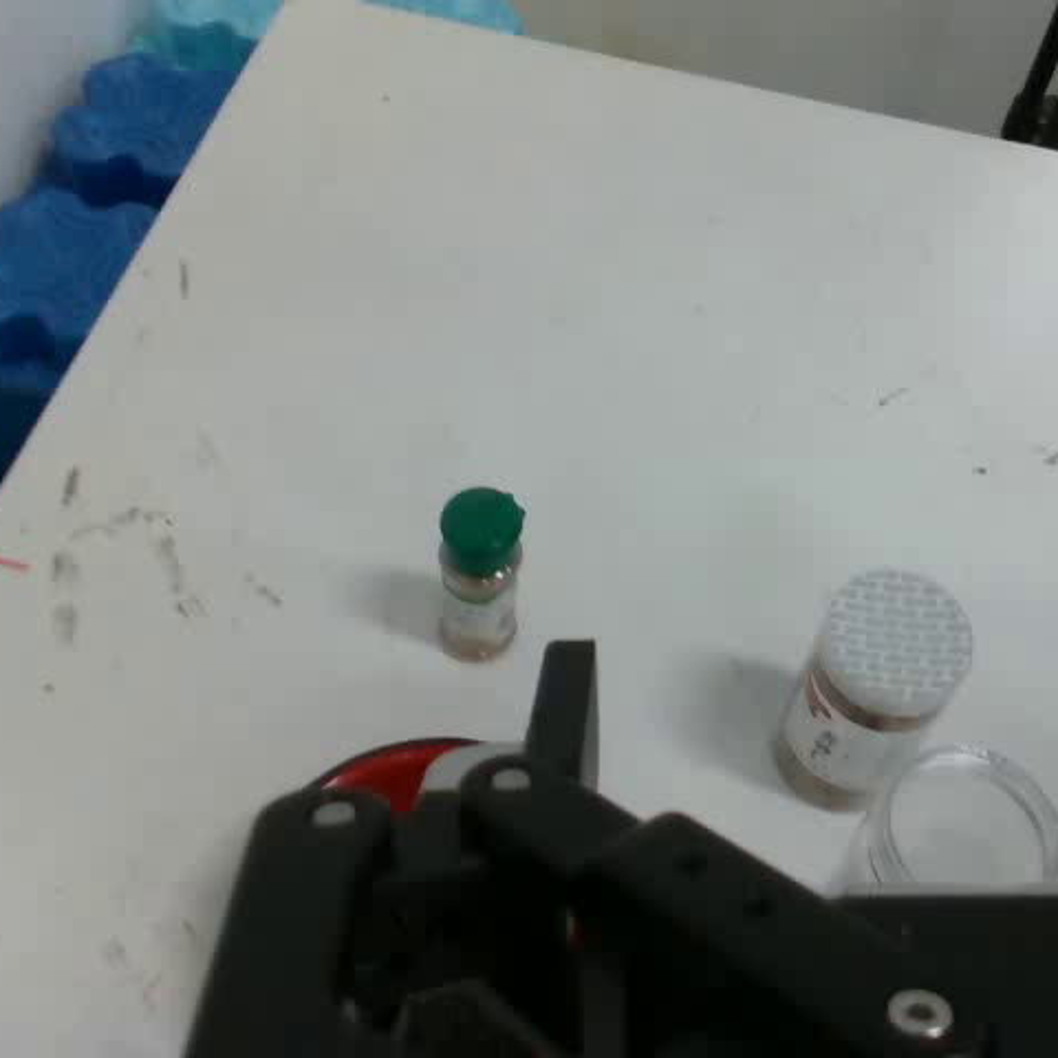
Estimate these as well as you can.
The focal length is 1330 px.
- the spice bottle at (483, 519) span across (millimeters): 34
